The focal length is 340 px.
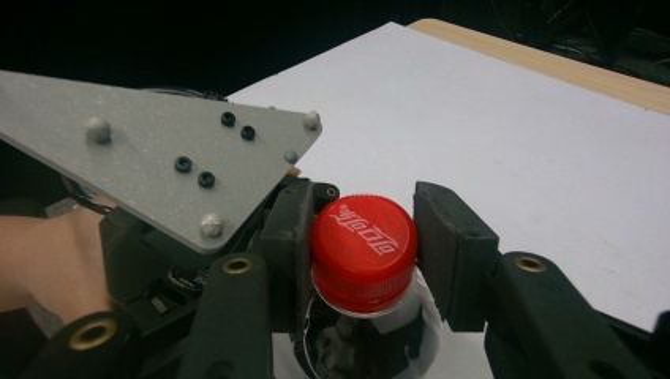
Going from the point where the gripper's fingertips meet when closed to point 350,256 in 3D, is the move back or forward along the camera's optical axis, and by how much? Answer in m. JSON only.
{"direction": "back", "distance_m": 0.026}

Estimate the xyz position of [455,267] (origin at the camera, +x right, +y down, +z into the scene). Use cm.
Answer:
(2.6, 1.7, 7.3)

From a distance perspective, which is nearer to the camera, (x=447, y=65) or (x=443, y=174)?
(x=443, y=174)

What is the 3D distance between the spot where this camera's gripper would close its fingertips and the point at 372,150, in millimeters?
276

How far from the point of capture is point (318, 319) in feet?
0.447

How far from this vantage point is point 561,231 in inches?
11.22

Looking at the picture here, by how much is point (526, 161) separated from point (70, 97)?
0.365m

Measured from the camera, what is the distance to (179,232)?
9.0cm

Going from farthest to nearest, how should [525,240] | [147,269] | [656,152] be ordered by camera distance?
[656,152] → [525,240] → [147,269]

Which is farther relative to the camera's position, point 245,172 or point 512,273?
point 245,172

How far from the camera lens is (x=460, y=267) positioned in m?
0.073

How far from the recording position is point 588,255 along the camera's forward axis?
268mm

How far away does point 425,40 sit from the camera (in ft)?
1.800

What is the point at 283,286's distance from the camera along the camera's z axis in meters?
0.073

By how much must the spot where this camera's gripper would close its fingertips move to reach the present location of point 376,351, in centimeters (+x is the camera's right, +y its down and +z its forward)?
(0.7, 5.4, 1.5)

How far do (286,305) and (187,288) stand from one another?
73 mm

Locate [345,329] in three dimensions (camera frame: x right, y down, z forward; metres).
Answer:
(0.004, 0.053, 0.130)

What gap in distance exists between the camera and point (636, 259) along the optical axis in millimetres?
261

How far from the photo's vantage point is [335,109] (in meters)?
0.444

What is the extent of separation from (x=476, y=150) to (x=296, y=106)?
0.235 meters

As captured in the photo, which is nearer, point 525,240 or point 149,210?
point 149,210

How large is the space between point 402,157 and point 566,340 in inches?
12.89

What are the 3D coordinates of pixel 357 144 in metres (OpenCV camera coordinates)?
(0.027, -0.051, 0.392)

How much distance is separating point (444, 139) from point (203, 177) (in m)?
0.331

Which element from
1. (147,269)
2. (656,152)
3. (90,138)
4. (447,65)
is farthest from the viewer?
(447,65)

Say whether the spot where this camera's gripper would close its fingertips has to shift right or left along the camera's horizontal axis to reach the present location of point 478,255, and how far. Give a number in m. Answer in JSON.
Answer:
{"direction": "right", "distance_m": 0.021}

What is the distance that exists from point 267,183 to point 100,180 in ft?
0.142
